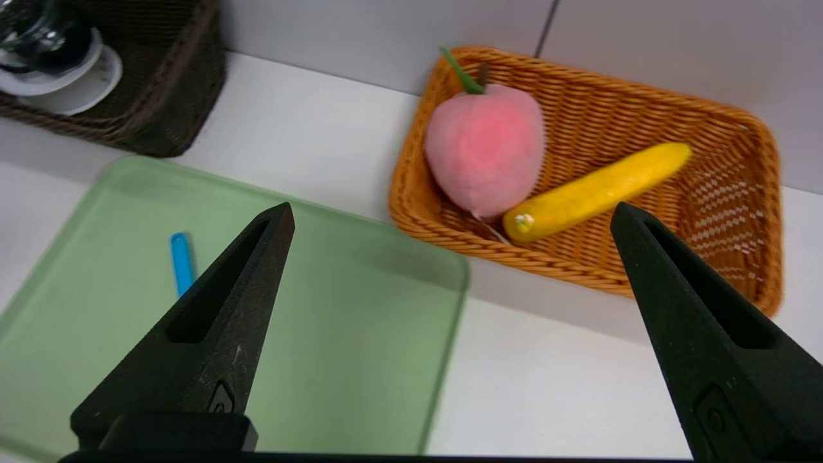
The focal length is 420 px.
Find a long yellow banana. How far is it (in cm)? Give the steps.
Position in the image: (595, 190)
Endpoints: (591, 172), (607, 210)
Apparent size = sqrt((607 - 591)^2 + (210 - 172)^2) = 41 px
True size ≈ 3.8 cm
Distance from the camera = focal length * true size / apparent size = 420 * 3.8 / 41 = 38.9 cm
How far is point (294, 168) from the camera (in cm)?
43.1
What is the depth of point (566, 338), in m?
0.368
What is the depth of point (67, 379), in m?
0.346
